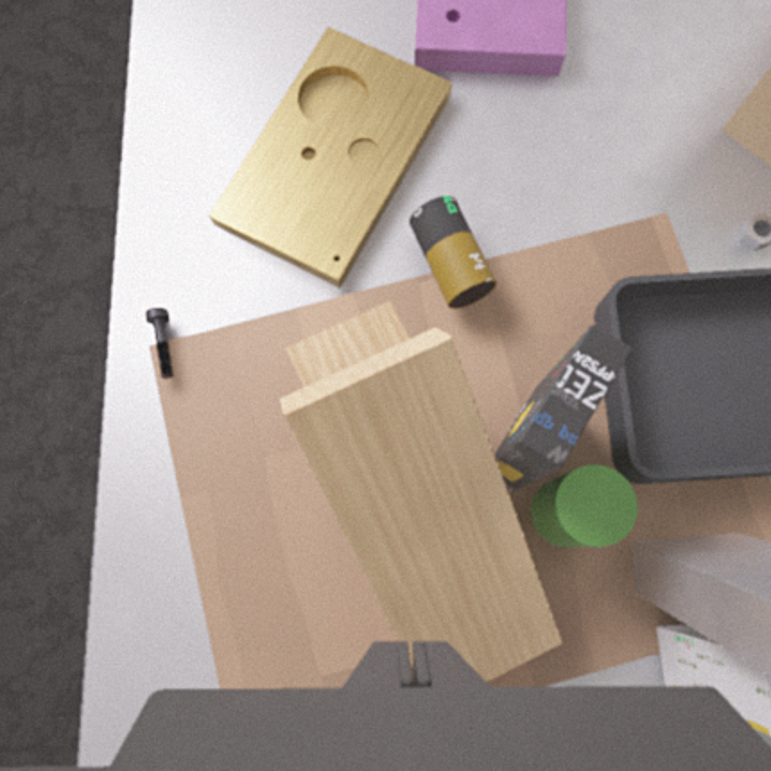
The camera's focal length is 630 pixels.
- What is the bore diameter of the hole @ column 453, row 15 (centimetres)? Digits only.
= 1.0
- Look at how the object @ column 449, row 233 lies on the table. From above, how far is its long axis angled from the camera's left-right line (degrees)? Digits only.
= 67
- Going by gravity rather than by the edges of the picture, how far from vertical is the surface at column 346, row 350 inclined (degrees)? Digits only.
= 90
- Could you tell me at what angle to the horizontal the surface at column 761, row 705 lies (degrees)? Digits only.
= 90
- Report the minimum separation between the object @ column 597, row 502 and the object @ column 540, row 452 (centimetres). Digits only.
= 1.2
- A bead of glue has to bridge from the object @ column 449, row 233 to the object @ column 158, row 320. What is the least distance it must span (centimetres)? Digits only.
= 16.0
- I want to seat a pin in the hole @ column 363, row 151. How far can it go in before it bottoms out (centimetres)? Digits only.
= 0.3
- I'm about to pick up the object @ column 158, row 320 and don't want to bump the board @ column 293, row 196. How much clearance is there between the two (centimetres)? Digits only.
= 6.6
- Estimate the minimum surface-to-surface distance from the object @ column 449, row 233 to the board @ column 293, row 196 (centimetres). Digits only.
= 2.2
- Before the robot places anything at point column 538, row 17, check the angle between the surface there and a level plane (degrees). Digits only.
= 0
